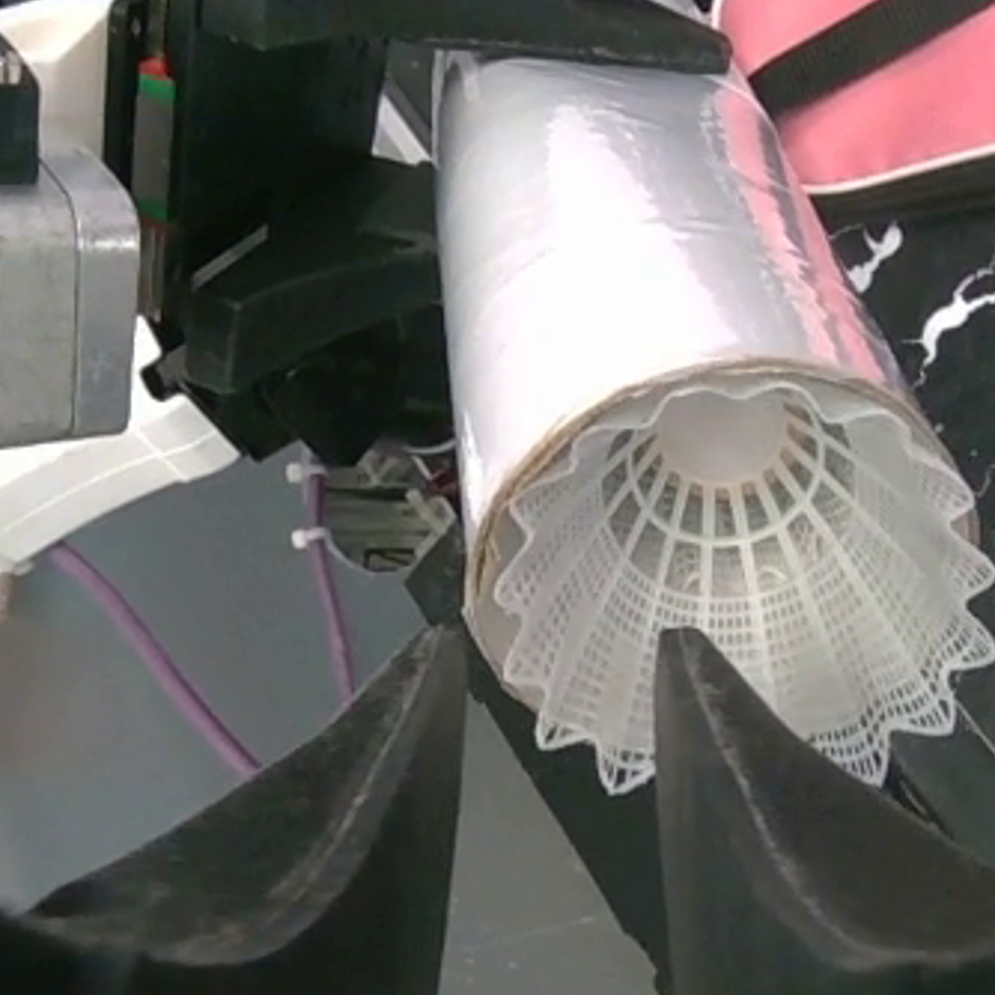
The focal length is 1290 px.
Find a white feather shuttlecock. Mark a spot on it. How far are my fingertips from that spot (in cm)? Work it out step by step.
Where the fingertips would meet: pixel (556, 660), depth ≈ 14.9 cm
White feather shuttlecock: pixel (749, 510), depth ≈ 19.9 cm
Forward = object depth - fingertip depth = 19.9 - 14.9 = 5.0 cm
Right of the fingertips ≈ 2.9 cm
Down from the fingertips ≈ -1.6 cm
Total distance = √(forward² + right² + down²) = √(5.0² + 2.9² + (-1.6)²) = 6.0 cm
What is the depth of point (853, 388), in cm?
15.2
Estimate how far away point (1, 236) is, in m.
0.177
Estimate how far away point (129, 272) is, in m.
0.190
